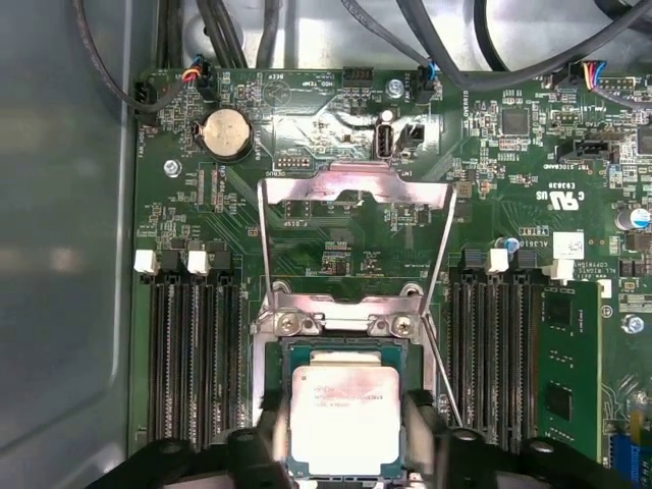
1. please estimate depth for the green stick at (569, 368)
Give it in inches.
5.7 inches
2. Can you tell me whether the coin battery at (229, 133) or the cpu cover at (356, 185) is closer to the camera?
The cpu cover
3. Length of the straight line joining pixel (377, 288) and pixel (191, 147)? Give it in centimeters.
10.0 centimeters
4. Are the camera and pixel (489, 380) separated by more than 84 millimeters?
Yes
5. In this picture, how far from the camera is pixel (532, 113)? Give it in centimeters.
17.2 centimeters
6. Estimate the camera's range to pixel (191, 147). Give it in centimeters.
17.3 centimeters
